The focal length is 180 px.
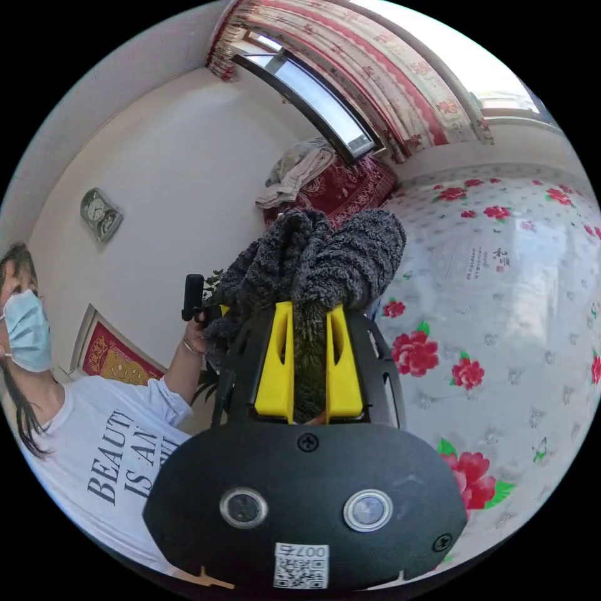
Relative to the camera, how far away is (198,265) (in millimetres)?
1246

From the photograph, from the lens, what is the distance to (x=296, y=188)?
3.390 feet

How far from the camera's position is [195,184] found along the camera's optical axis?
105.9 cm

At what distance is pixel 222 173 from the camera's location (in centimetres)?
113.6

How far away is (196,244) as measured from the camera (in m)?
1.198

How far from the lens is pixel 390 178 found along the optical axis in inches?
47.26

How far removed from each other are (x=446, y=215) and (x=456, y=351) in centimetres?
75.8

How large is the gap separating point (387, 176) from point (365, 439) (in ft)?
5.898

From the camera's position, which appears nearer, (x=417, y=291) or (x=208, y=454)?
(x=208, y=454)

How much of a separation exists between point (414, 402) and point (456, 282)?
42.1 cm

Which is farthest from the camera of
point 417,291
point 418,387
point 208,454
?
point 417,291

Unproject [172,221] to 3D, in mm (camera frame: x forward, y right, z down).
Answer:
(1050, -964, -637)

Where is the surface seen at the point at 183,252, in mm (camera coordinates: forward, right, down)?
(1160, -892, -412)

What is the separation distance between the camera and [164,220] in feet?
3.332

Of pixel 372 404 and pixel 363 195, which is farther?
pixel 363 195

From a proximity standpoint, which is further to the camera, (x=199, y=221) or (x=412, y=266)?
(x=199, y=221)

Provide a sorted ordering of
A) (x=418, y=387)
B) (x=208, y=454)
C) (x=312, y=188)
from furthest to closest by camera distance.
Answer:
(x=312, y=188) → (x=418, y=387) → (x=208, y=454)

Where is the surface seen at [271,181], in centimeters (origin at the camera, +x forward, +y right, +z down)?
(133.7, -25.0, -110.7)

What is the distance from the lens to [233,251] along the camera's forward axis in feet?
4.453

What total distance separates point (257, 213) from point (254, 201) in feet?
0.364

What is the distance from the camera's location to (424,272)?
593 mm

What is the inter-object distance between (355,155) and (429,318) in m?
1.386

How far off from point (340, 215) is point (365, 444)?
52.78 inches
